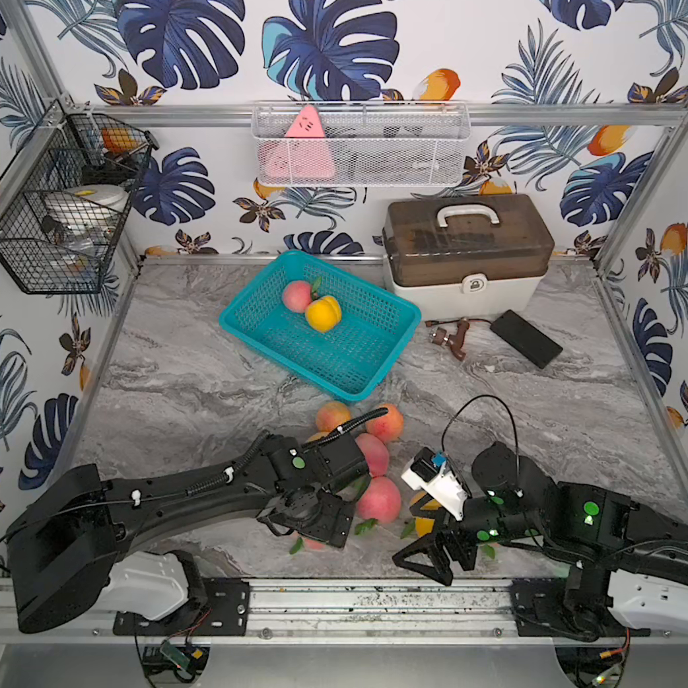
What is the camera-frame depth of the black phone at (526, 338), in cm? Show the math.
Opposite edges: (500, 317), (553, 359)
Real size: about 14.1 cm
Size in pixels = sqrt((553 - 500)^2 + (359 - 317)^2) = 68 px
Focal length: about 490 px
Depth = focal length * real size / size in pixels = 490 * 14.1 / 68 = 101.6 cm
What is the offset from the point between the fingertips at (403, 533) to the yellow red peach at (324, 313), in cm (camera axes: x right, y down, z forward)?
-12.5, -31.5, 35.1
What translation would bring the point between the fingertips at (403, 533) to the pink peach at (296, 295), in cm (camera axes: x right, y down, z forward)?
-18.8, -35.4, 38.5
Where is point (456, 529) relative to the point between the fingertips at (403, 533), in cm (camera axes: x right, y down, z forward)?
5.8, -4.2, -8.1
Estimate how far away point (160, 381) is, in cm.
102.4
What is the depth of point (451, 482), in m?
0.64
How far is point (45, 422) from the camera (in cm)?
92.3
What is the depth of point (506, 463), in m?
0.57
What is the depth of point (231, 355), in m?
1.06
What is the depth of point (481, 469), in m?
0.59
